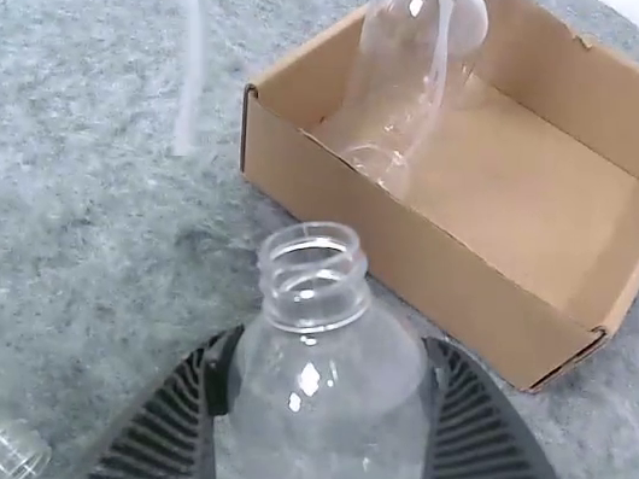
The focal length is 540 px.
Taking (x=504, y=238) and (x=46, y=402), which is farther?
(x=504, y=238)

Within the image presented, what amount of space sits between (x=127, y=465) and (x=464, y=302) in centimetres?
14.1

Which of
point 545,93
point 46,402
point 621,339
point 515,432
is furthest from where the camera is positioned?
point 545,93

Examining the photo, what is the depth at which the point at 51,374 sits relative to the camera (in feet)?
0.622

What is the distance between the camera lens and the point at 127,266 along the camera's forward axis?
21.7 centimetres

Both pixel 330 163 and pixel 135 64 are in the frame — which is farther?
pixel 135 64

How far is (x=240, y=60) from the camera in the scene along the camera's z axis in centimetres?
29.7

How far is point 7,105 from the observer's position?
0.834 ft

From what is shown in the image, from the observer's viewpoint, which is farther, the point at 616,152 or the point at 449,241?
the point at 616,152

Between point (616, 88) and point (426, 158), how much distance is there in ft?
0.321

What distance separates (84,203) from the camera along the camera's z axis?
0.756 ft

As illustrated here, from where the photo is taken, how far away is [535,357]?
19.2 cm

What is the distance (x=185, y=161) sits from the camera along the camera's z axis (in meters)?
0.251

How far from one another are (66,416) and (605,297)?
19.2 centimetres

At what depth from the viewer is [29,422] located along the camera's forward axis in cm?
18.1

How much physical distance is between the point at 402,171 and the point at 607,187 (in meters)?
0.111

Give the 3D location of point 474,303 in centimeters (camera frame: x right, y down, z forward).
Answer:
(5.7, 2.3, 19.6)

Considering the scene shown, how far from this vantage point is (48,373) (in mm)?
190

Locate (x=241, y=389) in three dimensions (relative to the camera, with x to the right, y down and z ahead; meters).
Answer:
(-0.016, 0.031, 0.112)

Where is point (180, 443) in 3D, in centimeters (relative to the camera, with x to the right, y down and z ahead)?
(-2.5, 3.6, 9.6)

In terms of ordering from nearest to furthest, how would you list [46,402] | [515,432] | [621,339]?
[515,432]
[46,402]
[621,339]

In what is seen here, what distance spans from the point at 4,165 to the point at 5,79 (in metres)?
0.055

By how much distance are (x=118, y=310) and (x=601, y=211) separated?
0.233 m
